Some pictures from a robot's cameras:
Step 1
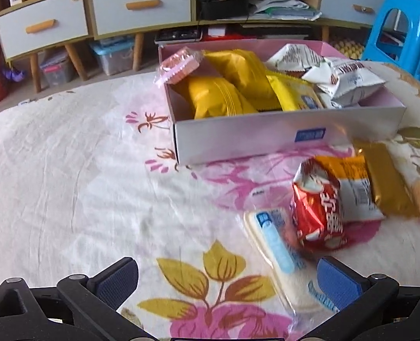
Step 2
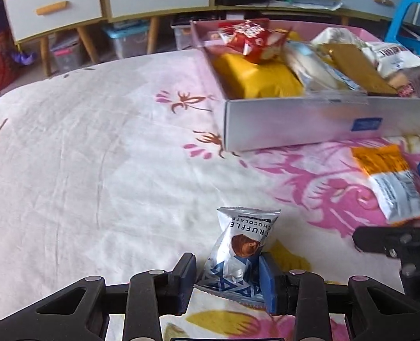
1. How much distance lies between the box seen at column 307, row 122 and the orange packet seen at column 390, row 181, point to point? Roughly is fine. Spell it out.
eight centimetres
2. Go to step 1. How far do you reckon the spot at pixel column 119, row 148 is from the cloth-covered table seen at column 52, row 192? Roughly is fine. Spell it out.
eight centimetres
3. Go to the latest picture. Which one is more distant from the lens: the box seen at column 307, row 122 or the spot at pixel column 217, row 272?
the box seen at column 307, row 122
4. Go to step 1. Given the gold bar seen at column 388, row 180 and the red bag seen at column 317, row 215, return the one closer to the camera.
the red bag
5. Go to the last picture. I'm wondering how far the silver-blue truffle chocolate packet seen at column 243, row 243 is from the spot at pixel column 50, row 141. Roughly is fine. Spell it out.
twenty-one centimetres
